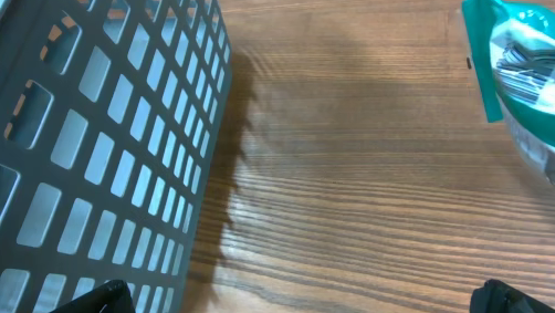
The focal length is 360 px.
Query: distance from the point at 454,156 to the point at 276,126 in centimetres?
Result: 19.0 cm
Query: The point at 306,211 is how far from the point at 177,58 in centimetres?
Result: 18.4 cm
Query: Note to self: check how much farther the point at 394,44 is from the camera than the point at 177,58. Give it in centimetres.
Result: 13.9 cm
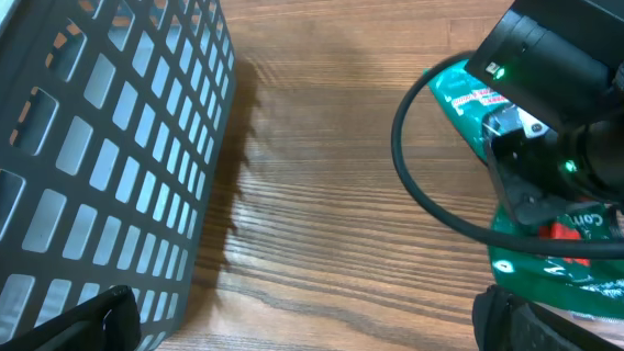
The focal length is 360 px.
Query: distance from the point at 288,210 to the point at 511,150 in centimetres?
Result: 21.0 cm
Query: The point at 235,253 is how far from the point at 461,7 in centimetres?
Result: 39.1 cm
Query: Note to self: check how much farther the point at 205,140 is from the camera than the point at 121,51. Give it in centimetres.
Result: 13.6 cm
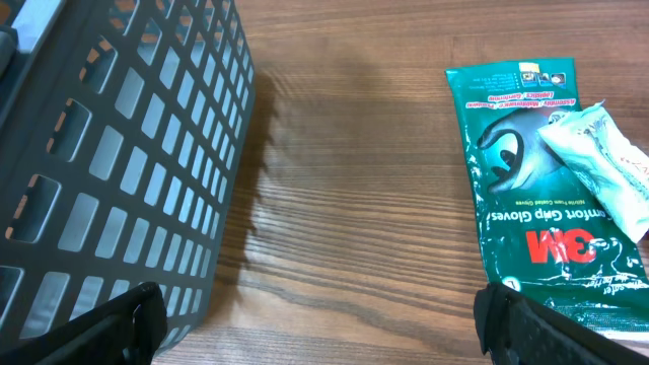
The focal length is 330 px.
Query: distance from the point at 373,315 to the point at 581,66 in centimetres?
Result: 37.5 cm
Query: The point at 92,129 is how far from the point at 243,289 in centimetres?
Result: 23.6 cm
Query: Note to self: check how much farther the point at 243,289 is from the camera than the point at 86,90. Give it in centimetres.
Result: 19.7 cm
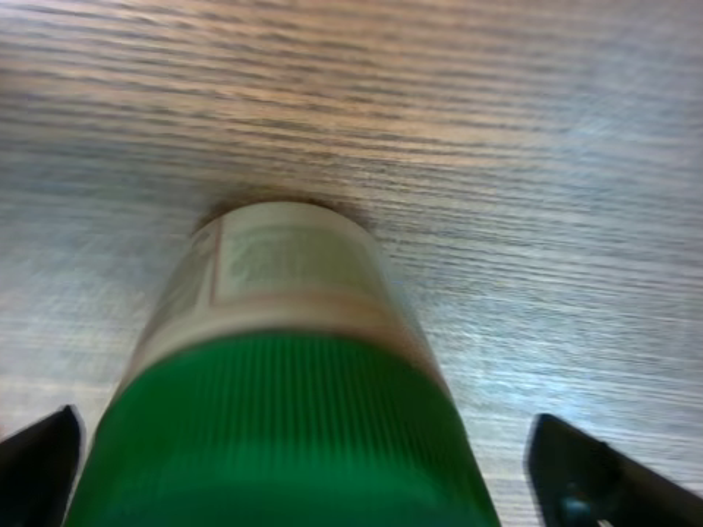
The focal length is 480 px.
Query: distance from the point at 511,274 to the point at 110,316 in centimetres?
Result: 12.0 cm
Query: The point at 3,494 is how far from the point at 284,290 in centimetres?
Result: 5.3 cm
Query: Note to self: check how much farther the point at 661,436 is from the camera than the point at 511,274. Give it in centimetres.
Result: 4.4 cm
